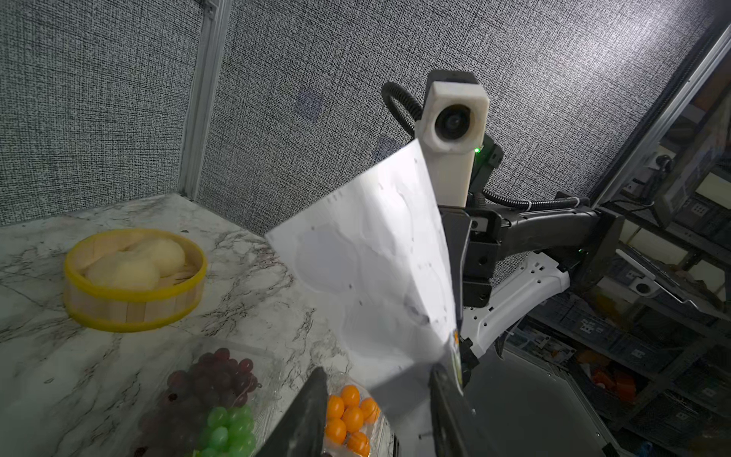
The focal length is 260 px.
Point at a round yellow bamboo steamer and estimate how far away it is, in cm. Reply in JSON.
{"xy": [134, 277], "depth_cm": 34.6}
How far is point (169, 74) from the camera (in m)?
0.564
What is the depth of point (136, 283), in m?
0.345
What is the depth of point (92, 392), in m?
0.284
